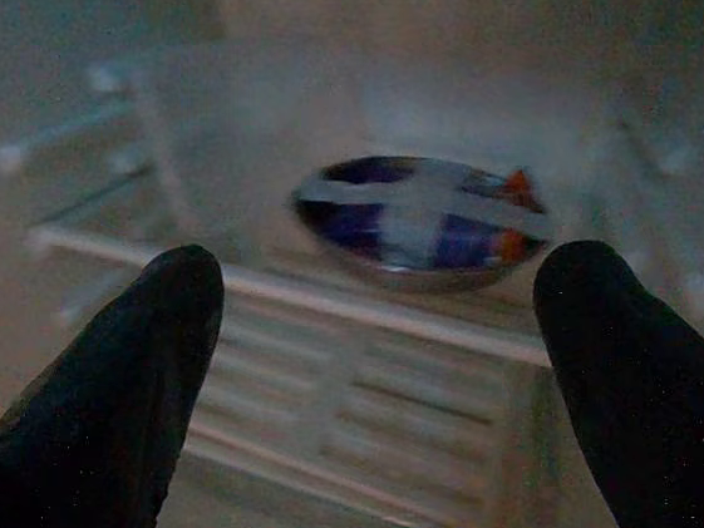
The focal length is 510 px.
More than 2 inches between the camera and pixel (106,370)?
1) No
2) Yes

2)

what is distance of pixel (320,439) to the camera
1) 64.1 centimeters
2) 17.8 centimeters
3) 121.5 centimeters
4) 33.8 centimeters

4)

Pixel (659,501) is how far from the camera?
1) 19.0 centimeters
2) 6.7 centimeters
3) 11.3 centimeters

2)

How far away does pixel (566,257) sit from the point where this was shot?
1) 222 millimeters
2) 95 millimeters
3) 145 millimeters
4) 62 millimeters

2)

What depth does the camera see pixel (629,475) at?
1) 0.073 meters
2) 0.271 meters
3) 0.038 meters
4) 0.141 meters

1)

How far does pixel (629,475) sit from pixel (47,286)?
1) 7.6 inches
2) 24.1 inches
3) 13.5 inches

3)

